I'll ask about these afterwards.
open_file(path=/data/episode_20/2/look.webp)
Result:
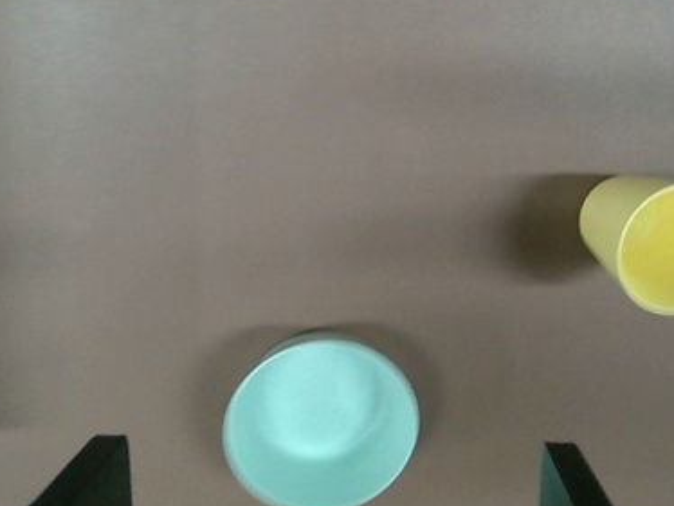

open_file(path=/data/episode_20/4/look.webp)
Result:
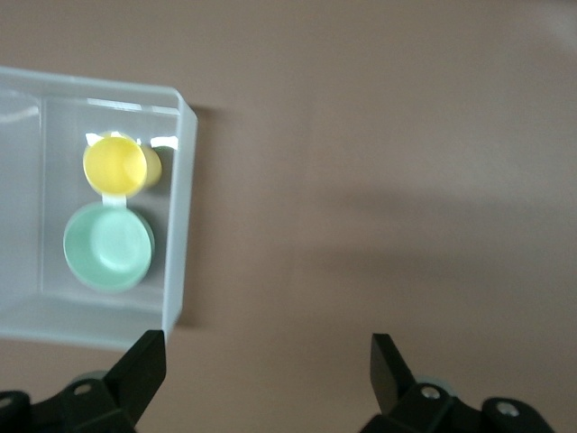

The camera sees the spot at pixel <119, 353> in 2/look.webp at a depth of 46.3 cm.
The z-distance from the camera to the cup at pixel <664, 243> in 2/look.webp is 42.9 cm.
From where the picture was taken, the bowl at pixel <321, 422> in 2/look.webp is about 48.3 cm away.
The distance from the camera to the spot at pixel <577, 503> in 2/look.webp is 12.3 cm.
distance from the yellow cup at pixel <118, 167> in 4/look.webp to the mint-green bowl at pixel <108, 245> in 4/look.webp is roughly 12.2 cm
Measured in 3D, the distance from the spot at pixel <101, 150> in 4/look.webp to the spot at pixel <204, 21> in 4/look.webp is 22.2 cm.
